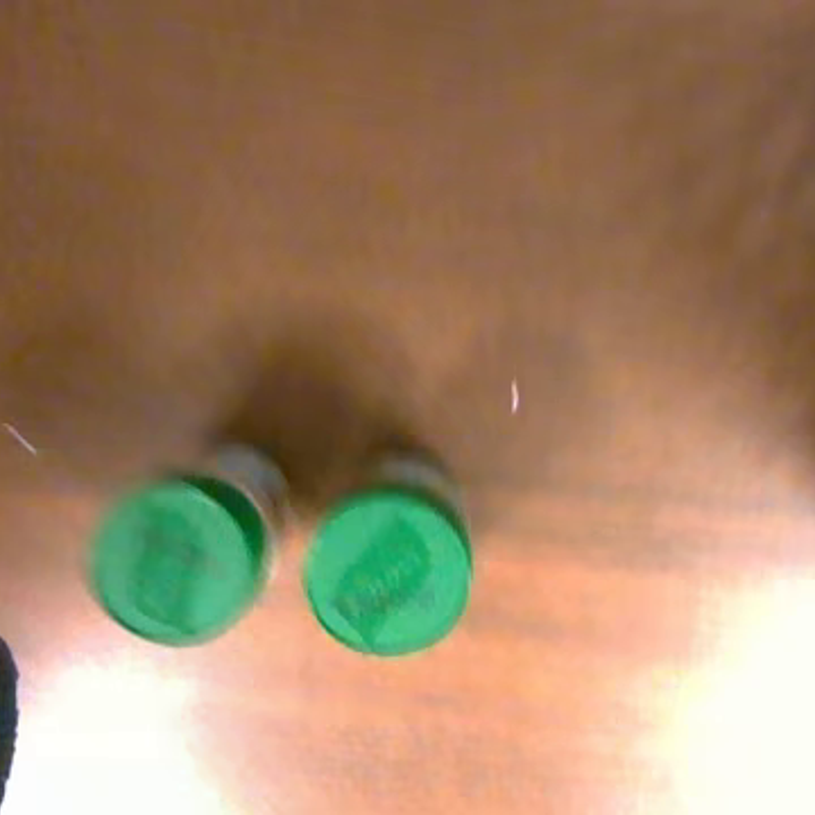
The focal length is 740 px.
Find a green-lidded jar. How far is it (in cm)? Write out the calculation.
Position in the image: (388, 567)
Opposite edges: (309, 555), (469, 555)
Size in the image = 469 - 309 = 160 px
True size ~ 6.4 cm
Depth = focal length * true size / size in the image = 740 * 6.4 / 160 = 29.6 cm
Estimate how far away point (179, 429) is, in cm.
37.5
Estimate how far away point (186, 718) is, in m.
0.392
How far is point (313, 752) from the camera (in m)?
0.393
